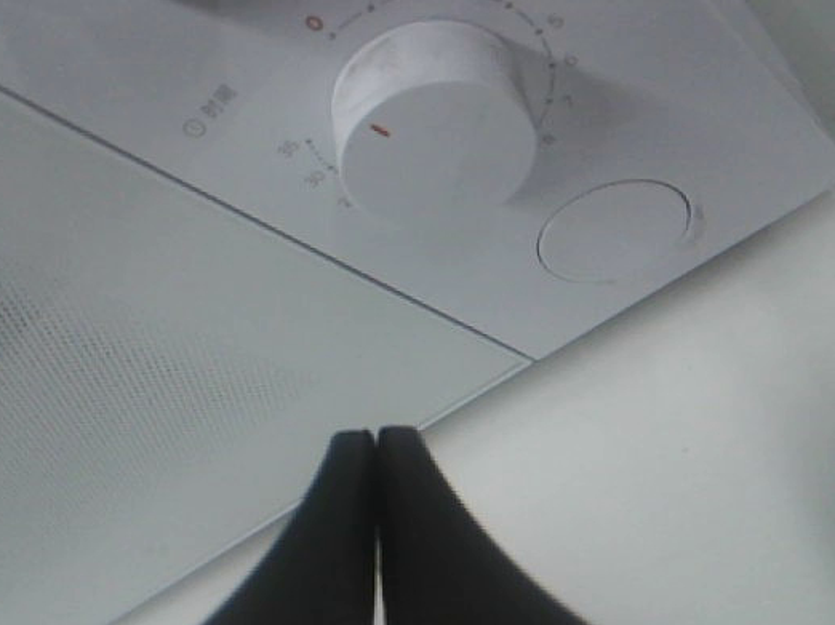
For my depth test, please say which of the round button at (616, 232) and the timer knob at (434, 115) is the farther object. The round button.
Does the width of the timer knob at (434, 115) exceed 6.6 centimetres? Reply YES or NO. NO.
